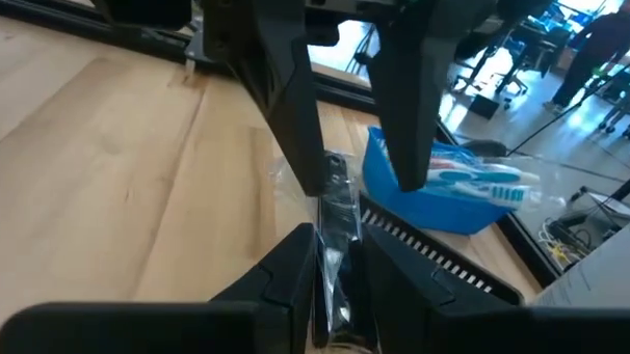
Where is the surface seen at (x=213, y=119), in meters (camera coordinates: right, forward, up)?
(-0.121, 0.402, 0.068)

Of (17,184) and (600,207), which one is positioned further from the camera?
(600,207)

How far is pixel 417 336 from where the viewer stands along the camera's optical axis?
0.220 ft

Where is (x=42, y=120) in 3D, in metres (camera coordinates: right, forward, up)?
(-0.249, 0.304, 0.051)

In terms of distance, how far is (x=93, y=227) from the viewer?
239 mm

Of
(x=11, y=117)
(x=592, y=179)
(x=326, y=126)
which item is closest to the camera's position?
(x=11, y=117)

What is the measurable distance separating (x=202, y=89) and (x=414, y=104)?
1.248 feet

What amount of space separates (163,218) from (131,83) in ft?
0.737

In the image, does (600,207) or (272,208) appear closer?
(272,208)

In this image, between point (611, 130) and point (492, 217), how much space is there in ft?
17.463

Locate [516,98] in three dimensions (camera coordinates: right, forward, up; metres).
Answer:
(2.503, 4.207, 0.984)

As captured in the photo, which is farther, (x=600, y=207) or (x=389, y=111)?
(x=600, y=207)

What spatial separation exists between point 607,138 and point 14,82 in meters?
5.972

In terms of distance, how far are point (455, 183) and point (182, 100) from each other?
32.9 cm

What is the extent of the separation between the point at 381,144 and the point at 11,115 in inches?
14.06

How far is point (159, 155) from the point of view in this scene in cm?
32.2

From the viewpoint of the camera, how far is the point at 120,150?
309 millimetres

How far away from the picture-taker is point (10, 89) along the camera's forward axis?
1.061ft

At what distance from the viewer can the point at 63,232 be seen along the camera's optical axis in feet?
0.749

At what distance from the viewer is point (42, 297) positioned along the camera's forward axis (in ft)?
0.632

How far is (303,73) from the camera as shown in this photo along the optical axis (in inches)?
4.43

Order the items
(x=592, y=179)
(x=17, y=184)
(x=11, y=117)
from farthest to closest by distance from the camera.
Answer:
(x=592, y=179) > (x=11, y=117) > (x=17, y=184)

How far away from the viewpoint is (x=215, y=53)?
137 mm
